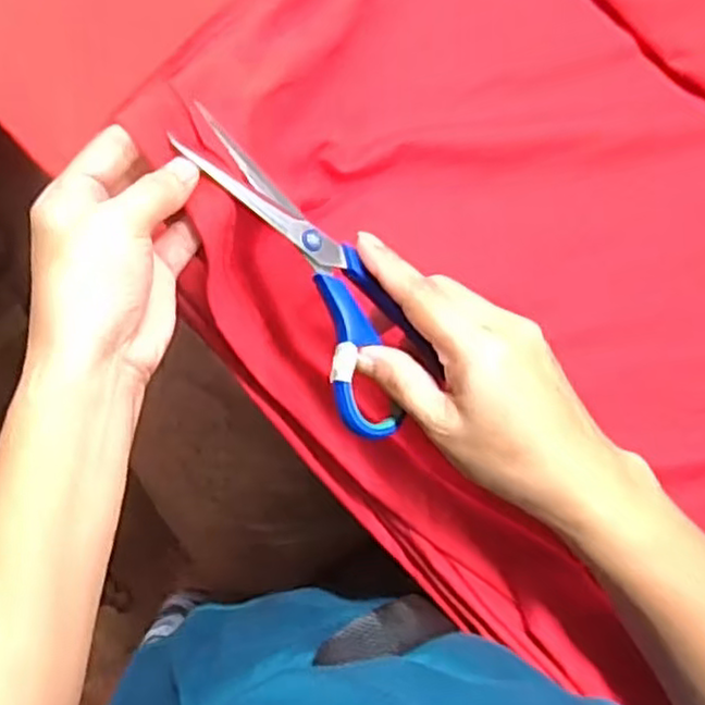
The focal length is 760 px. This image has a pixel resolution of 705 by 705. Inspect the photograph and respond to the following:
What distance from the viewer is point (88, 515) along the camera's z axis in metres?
0.30

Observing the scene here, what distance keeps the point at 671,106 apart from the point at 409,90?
140 mm

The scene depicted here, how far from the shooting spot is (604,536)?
34.3 centimetres

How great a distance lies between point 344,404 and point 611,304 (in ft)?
0.62

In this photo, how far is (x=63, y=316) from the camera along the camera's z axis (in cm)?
29.4

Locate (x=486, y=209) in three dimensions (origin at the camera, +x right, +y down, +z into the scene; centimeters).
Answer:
(7.2, -7.9, 47.3)

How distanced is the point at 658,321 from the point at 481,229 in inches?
4.35

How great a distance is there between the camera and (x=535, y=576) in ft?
1.33

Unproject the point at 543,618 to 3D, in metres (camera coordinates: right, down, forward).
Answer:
(0.094, 0.139, 0.402)

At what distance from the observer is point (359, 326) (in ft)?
1.21

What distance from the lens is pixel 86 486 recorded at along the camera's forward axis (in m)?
0.30

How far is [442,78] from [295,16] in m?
0.10

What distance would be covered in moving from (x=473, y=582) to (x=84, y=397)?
0.23 meters

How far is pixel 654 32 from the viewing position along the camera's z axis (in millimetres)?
457

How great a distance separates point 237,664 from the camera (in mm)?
354

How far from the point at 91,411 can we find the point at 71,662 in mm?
105

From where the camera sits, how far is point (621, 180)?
46.7cm

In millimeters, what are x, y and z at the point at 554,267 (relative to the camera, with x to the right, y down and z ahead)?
(111, -46, 476)
